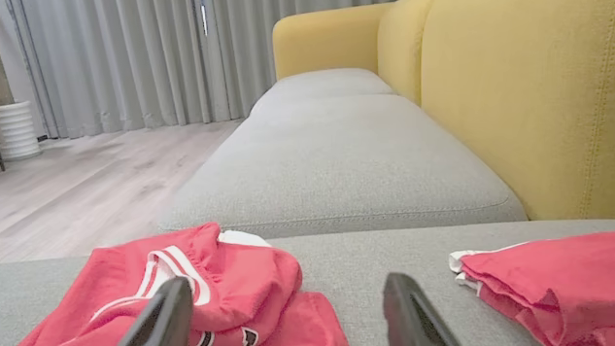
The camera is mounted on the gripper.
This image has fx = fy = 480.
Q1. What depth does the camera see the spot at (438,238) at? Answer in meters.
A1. 0.473m.

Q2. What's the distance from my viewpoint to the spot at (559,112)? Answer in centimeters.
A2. 65.4cm.

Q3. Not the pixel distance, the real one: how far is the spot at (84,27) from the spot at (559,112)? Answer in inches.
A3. 152.1in.

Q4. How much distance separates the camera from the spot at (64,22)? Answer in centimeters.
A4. 376.6cm.

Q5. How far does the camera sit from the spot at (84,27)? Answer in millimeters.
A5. 3775mm.

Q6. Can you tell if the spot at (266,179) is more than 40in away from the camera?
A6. No.

